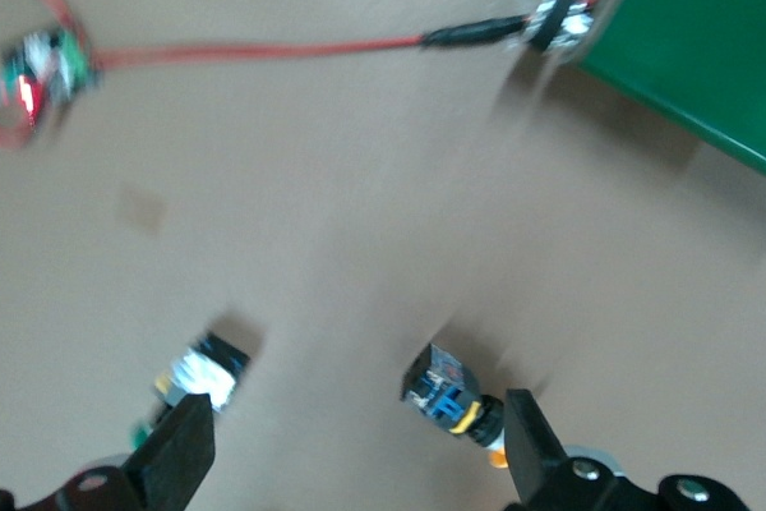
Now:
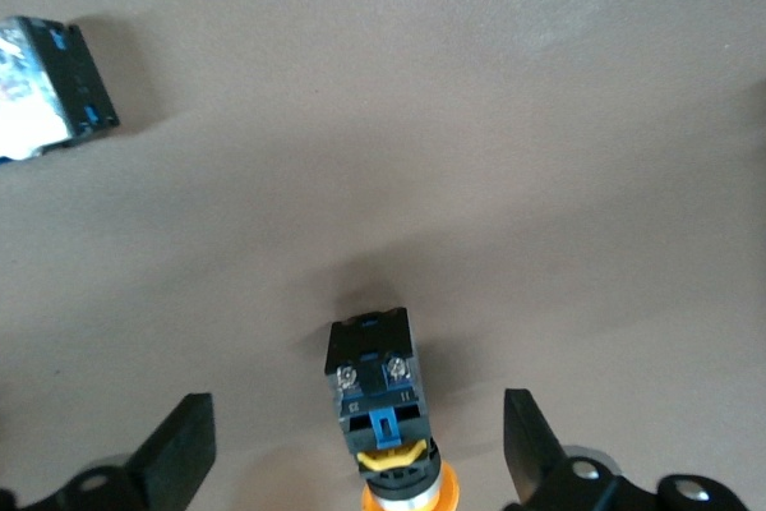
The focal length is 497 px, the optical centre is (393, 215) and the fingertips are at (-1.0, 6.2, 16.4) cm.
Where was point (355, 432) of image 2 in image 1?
[440, 420]
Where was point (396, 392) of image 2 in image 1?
[440, 388]
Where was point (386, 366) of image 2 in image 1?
[426, 378]
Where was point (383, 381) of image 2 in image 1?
[431, 386]
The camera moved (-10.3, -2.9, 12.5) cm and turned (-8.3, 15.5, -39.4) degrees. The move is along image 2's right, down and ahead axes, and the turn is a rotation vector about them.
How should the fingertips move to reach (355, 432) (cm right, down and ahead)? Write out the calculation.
Same point in image 1: (440, 420)
Lens distortion: small
Without the rotation = (440, 420) rotated by (8.3, -15.5, 39.4) degrees = (198, 291)
Disparity in x = 198 − 355 = -157 px
Pixels from centre = 198 − 393 = -195 px
Depth = (focal length × move right − pixels from centre × move ahead) / disparity = (497 × (-10.3) − (-195) × 12.5) / (-157) = (-5119.1 − (-2437.5)) / (-157) = -2681.6 / (-157) = 17.1 cm
Right of the camera = (x − centre x) × depth / focal length = (355 − 393) × 17.1 / 497 = -1.3 cm
Down from the camera = (y − centre y) × depth / focal length = (432 − 215) × 17.1 / 497 = 7.5 cm
From the fingertips = (right, down, depth) − fingertips = (-1.3, 7.5, 17.1) − (-1.0, 6.2, 16.4) = (-0.3, 1.3, 0.7) cm
Would the fingertips close on that exact spot? maybe
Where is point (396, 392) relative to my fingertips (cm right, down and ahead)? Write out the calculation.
Same point in image 1: (440, 388)
Lens distortion: small
Without the rotation = (440, 388) rotated by (8.3, -15.5, 39.4) degrees = (218, 266)
Disparity in x = 218 − 396 = -178 px
Pixels from centre = 218 − 393 = -175 px
Depth = (focal length × move right − pixels from centre × move ahead) / disparity = (497 × (-10.3) − (-175) × 12.5) / (-178) = (-5119.1 − (-2187.5)) / (-178) = -2931.6 / (-178) = 16.5 cm
Right of the camera = (x − centre x) × depth / focal length = (396 − 393) × 16.5 / 497 = 0.1 cm
Down from the camera = (y − centre y) × depth / focal length = (392 − 215) × 16.5 / 497 = 5.9 cm
From the fingertips = (right, down, depth) − fingertips = (0.1, 5.9, 16.5) − (-1.0, 6.2, 16.4) = (1.1, -0.3, 0.1) cm
Would the fingertips close on that exact spot? yes
